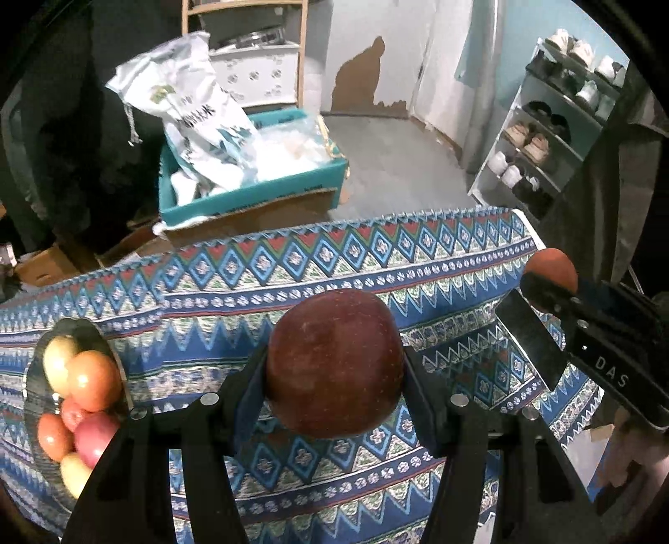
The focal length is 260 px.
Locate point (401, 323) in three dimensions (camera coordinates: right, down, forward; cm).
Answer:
(8.0, 4.8, 28.8)

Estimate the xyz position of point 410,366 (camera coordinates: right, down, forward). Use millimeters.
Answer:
(31, 33, 95)

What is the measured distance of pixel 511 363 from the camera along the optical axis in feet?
0.888

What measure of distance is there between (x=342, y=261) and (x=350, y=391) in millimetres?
227

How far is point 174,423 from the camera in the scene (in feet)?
0.203

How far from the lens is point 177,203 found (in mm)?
415

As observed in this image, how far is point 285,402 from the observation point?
9.0 centimetres

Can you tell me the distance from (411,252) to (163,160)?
1.674 feet

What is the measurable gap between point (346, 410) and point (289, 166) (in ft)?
1.473

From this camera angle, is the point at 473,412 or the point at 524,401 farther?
the point at 524,401

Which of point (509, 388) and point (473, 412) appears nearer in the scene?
point (473, 412)

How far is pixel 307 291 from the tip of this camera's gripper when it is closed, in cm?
15.9

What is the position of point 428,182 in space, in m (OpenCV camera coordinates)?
(0.452, -0.471, 1.093)

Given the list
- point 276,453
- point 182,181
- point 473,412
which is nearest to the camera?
point 473,412

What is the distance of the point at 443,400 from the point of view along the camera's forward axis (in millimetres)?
73

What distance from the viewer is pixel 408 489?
181 millimetres

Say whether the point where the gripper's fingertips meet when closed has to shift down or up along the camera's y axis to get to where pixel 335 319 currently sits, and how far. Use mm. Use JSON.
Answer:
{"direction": "up", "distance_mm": 21}

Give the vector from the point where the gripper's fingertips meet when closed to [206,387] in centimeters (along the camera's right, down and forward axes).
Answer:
(-11.5, 6.2, 7.0)

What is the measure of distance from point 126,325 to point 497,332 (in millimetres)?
480

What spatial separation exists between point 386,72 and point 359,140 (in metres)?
0.592

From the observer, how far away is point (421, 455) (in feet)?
0.676

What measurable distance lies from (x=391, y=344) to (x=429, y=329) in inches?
8.57

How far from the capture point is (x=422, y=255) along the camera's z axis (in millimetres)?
330

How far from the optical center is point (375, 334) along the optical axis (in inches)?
3.72

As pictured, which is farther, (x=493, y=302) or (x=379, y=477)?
(x=493, y=302)

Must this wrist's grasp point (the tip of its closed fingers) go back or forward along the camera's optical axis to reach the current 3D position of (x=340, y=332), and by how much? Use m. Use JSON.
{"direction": "back", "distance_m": 0.038}

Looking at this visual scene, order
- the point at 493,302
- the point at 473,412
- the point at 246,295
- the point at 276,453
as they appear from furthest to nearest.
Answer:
the point at 493,302 → the point at 246,295 → the point at 276,453 → the point at 473,412
